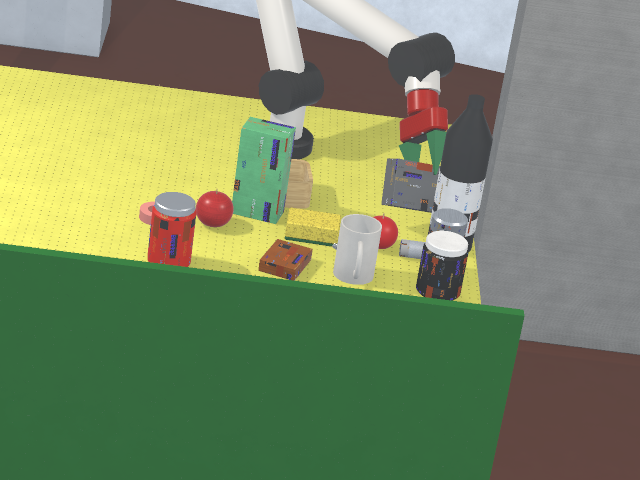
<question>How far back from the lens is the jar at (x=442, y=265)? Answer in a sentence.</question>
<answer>The distance between the lens and the jar at (x=442, y=265) is 3.44 meters.</answer>
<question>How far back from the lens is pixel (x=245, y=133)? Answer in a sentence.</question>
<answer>The distance between the lens and pixel (x=245, y=133) is 3.59 meters.</answer>
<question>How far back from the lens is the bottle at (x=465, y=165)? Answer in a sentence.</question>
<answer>The distance between the lens and the bottle at (x=465, y=165) is 3.56 meters.</answer>
